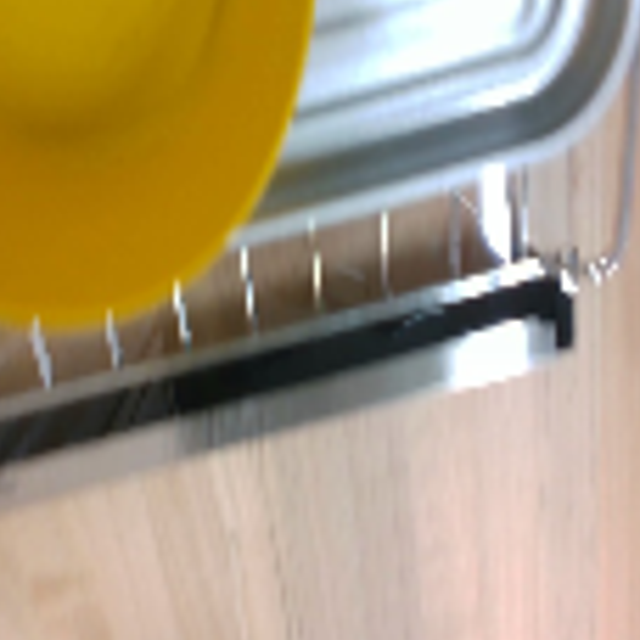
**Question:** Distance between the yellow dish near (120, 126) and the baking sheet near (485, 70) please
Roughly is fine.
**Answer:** ~4 in

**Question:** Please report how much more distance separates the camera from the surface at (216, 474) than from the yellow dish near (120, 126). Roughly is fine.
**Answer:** ~6 in

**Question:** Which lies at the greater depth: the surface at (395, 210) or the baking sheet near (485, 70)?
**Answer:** the surface at (395, 210)

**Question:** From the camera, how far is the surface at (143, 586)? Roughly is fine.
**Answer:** ~14 in

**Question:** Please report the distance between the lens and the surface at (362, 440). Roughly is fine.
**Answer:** ~14 in

